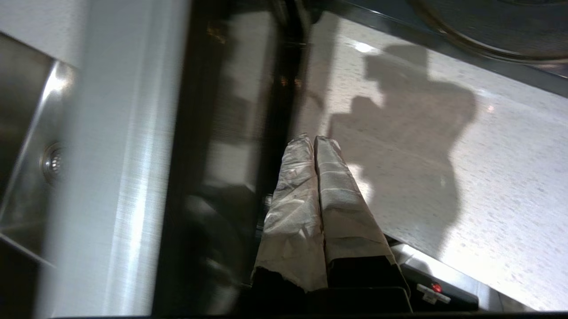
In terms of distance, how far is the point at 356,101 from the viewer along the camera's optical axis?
13.90 inches

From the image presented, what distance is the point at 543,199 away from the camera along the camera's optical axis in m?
0.326

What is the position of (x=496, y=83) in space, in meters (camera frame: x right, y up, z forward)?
(0.241, 0.091, 0.325)

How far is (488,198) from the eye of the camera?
1.099 ft

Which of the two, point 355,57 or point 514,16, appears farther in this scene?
point 355,57

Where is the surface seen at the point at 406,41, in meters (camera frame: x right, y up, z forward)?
(0.143, 0.144, 0.338)

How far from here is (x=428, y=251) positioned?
1.139ft

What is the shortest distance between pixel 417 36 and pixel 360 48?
0.065m

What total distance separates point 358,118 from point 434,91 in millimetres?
91

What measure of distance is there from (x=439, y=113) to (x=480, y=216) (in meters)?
0.131

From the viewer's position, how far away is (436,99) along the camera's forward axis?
338 mm

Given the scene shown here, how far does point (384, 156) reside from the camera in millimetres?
351

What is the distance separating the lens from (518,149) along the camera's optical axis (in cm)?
32.7

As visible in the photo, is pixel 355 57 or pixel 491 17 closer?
pixel 491 17

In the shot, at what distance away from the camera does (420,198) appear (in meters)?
0.347

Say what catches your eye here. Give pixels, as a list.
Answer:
- steel sink [26,177]

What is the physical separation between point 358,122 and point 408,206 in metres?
0.120
